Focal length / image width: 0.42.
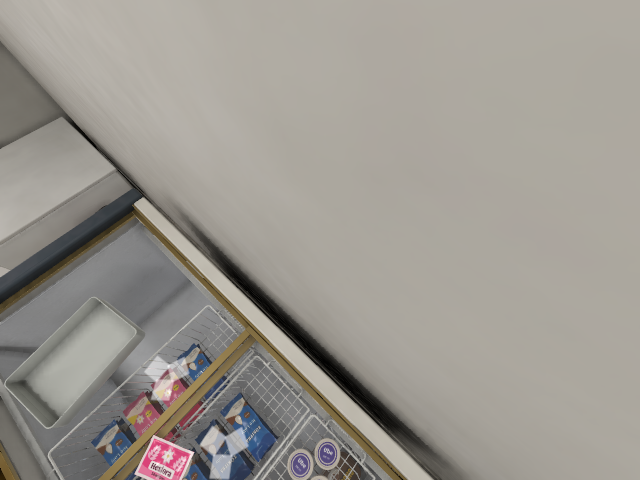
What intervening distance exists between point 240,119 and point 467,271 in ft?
0.591

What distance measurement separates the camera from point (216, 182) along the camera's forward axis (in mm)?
383

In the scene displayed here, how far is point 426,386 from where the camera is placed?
36.0 cm

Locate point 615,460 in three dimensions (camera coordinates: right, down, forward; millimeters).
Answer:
(182, 136, 175)

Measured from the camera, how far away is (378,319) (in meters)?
0.307

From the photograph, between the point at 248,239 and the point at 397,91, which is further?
the point at 248,239

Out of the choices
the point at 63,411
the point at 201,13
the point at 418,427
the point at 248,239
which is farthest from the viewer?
the point at 63,411

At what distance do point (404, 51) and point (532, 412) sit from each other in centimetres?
25.4

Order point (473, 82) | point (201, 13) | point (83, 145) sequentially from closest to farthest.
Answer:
point (473, 82), point (201, 13), point (83, 145)

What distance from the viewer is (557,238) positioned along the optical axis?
3.99 inches

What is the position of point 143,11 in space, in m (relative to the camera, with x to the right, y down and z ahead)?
(-0.122, -0.157, 0.196)

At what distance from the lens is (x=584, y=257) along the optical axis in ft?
0.326

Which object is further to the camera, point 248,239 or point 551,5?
point 248,239

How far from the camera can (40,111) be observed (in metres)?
1.714

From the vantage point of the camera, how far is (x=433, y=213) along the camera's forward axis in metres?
0.136

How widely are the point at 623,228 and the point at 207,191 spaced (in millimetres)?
474

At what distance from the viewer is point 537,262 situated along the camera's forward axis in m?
0.114

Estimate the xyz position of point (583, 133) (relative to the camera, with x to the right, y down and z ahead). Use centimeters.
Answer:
(7.0, -2.8, 7.6)

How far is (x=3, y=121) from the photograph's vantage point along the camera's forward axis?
161.9cm

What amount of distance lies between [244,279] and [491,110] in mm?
1149

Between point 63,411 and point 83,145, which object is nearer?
point 63,411

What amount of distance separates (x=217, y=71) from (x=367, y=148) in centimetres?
11.9

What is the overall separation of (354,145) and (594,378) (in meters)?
0.162
